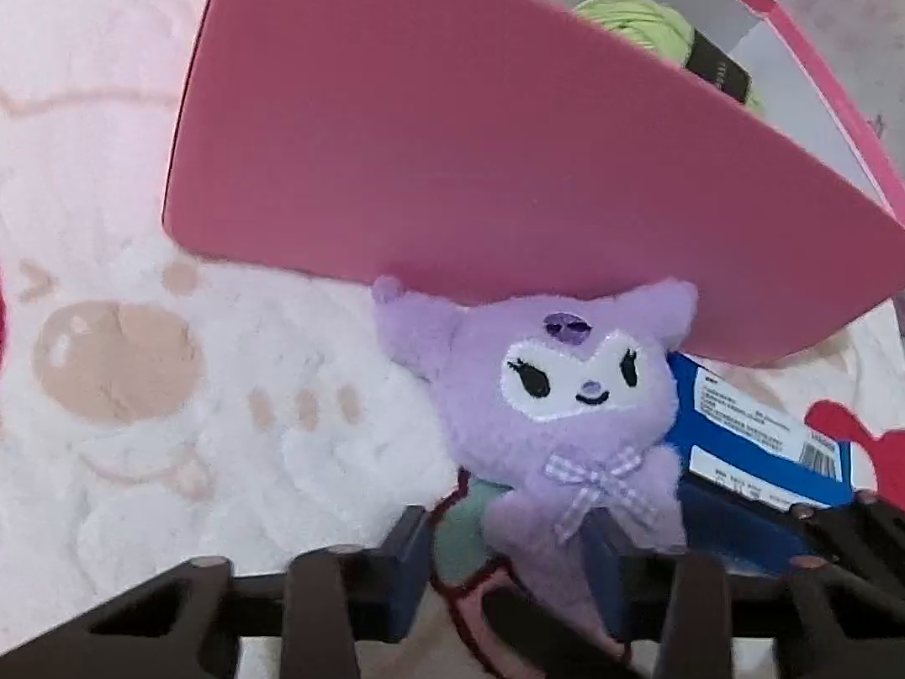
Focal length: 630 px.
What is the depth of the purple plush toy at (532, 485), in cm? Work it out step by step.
Actual size ≈ 8.6 cm
Endpoints: (532, 593), (534, 297)
Size in pixels = √((534 − 532)² + (593 − 297)²) = 296 px
Distance = focal length × actual size / size in pixels = 630 × 8.6 / 296 = 18.3 cm
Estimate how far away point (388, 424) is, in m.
0.181
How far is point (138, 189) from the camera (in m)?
0.168
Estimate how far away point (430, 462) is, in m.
0.183
